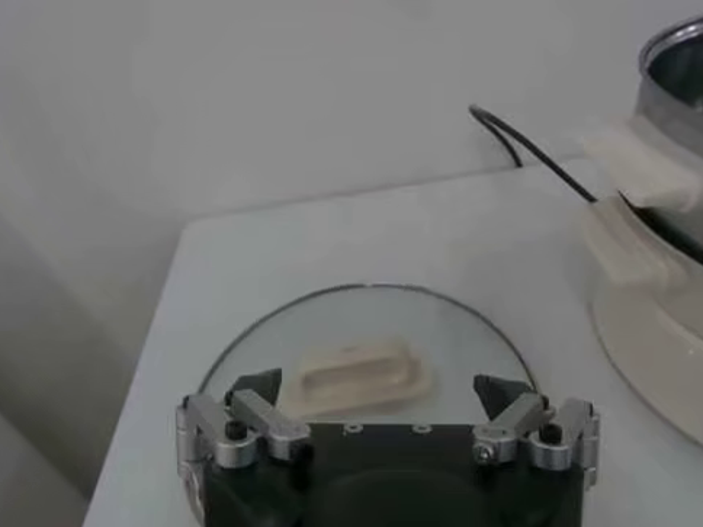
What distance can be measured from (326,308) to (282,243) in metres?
0.13

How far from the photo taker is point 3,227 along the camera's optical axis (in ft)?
2.00

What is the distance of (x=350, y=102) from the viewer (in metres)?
0.55

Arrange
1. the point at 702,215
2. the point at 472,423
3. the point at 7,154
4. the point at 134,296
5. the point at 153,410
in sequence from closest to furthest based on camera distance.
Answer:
the point at 702,215
the point at 472,423
the point at 153,410
the point at 7,154
the point at 134,296

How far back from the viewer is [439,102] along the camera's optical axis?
56.2 centimetres

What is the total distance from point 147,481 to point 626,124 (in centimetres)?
41.5

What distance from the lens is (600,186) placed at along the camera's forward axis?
22.61 inches

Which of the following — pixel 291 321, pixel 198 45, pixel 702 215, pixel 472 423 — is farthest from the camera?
pixel 198 45

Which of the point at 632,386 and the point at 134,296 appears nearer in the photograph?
the point at 632,386

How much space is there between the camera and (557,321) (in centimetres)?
41.7

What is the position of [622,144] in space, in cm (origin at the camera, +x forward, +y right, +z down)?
(27.2, 15.6, -6.8)

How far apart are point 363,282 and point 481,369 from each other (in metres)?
0.15

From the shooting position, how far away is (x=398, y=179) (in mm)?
619

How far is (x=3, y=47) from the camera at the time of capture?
1.601 feet

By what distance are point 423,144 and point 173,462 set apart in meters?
0.44

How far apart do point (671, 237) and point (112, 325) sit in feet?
2.35

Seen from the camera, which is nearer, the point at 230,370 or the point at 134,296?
the point at 230,370

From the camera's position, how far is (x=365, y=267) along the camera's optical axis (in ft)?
1.66

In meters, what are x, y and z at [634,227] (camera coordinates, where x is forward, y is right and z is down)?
(0.302, 0.180, -0.023)

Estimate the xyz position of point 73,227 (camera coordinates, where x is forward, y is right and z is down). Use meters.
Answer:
(0.618, -0.361, -0.047)

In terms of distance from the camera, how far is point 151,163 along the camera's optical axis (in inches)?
22.71

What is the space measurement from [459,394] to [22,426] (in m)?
0.84
